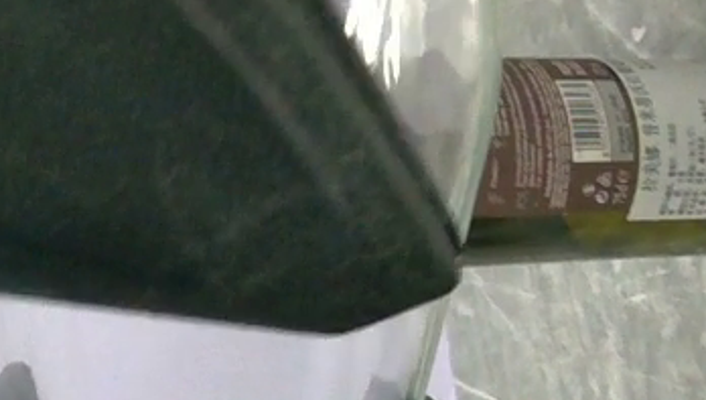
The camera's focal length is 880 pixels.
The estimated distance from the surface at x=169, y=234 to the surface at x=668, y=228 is 28.7 centimeters.
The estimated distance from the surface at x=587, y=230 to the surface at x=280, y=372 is 23.1 centimeters.
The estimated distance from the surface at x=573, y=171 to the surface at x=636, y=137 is 2.6 centimeters.
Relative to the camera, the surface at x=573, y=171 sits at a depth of 29.8 centimeters.
